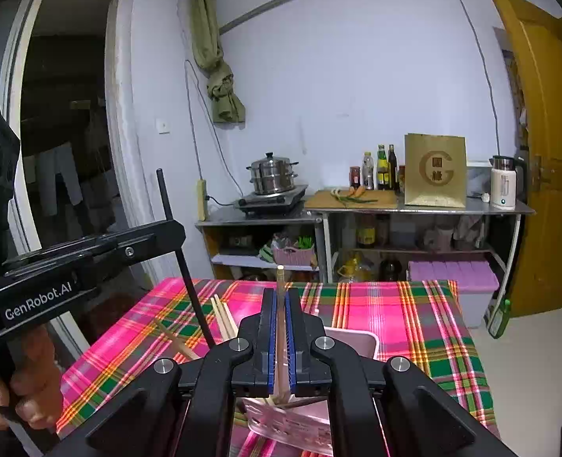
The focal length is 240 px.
Taking depth into account, the surface at <202, 189> and the surface at <440, 245> are 4.7ft apart.
The real-world distance between the surface at <282, 69> and the surface at <347, 97> is approximately 1.5ft.
In camera coordinates, the surface at <347, 97> has a depth of 4.1ft.
The estimated depth of the surface at <326, 73> from the camera is 4.1ft.
The distance between the camera and the surface at <282, 69> comes out to 4.4ft.
Measured from the camera, the surface at <302, 380> is 0.2ft away.
By my estimate, the surface at <143, 280> is 5.7ft from the camera.
